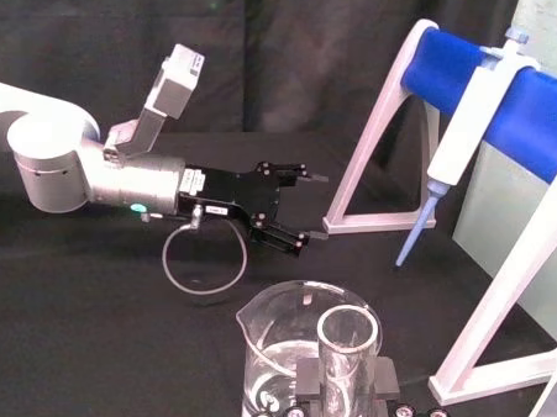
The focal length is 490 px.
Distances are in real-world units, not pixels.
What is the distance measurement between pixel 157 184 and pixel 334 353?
0.36 meters

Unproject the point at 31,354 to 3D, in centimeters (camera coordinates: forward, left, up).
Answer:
(43.7, 21.8, -13.0)

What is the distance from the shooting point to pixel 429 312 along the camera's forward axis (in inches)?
21.19

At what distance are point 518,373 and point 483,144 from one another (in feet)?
2.17

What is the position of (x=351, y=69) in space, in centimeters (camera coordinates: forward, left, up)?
(91.3, -13.8, 26.1)

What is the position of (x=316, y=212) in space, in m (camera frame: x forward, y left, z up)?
(0.700, -0.056, -0.006)

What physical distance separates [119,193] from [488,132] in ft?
1.12

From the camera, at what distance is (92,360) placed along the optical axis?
17.22 inches

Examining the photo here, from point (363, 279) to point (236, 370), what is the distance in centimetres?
20.7

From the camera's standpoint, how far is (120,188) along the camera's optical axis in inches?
18.14

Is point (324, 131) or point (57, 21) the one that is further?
point (324, 131)

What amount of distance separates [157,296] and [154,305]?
1.3 cm

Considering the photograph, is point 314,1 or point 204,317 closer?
point 204,317

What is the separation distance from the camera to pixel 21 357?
43.4 cm

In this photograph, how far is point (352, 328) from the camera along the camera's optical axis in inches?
5.61

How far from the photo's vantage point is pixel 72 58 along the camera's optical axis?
31.59 inches

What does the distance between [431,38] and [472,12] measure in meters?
0.42

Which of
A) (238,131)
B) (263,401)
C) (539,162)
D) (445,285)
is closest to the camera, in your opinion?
(263,401)

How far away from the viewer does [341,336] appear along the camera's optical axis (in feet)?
0.47

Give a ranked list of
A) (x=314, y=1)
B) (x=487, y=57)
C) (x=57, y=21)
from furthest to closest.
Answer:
(x=314, y=1) → (x=57, y=21) → (x=487, y=57)

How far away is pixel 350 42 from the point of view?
88.6 cm

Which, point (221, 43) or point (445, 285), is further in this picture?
point (221, 43)

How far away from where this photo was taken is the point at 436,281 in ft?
1.93
